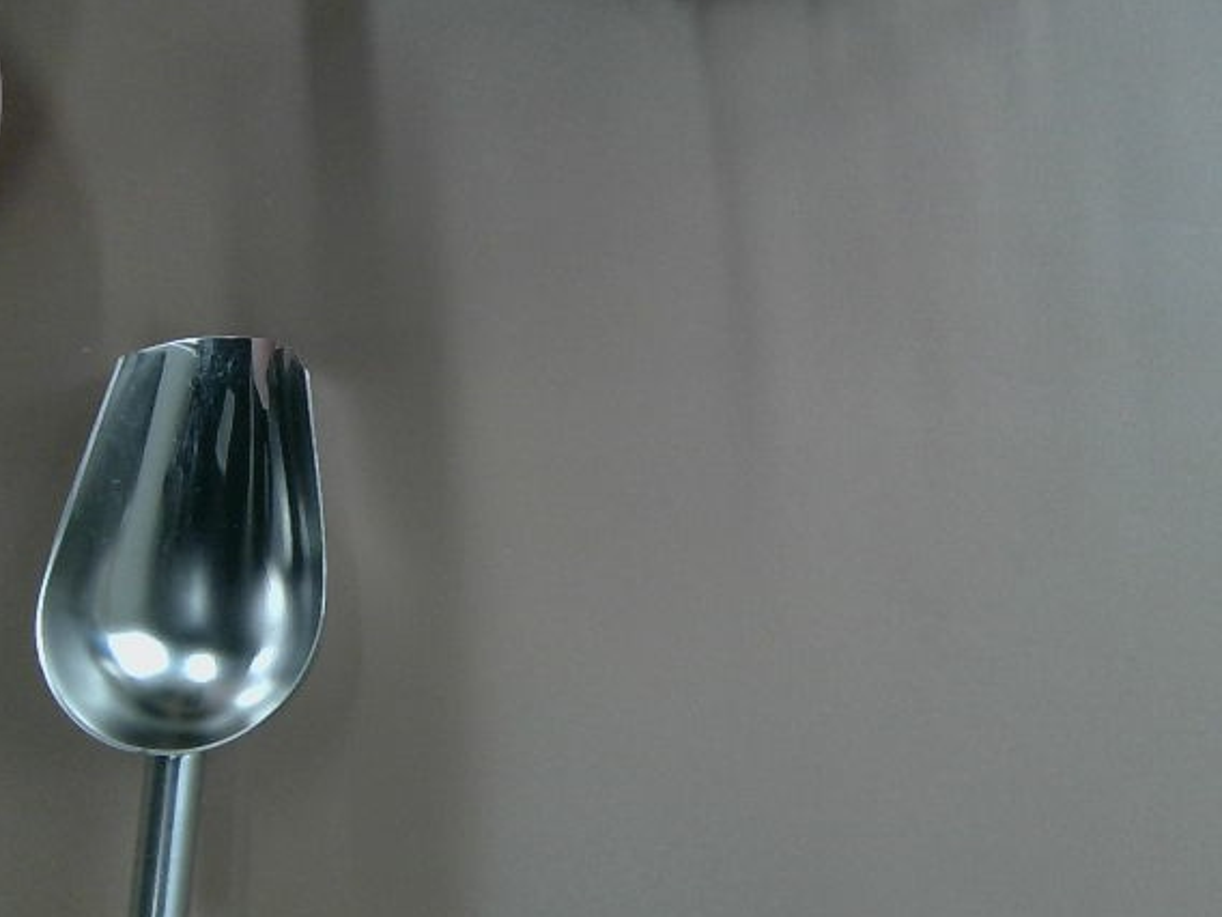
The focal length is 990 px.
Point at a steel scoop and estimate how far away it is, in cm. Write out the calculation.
Pixel: (186, 571)
Edge pixels: (39, 599), (300, 681)
Apparent span = sqrt((300 - 39)**2 + (681 - 599)**2) = 274 px
Physical span ~ 9.1 cm
Depth = focal length * physical span / apparent span = 990 * 9.1 / 274 = 32.9 cm
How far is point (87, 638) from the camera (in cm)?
33.1
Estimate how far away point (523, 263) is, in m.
0.37
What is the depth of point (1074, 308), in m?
0.37
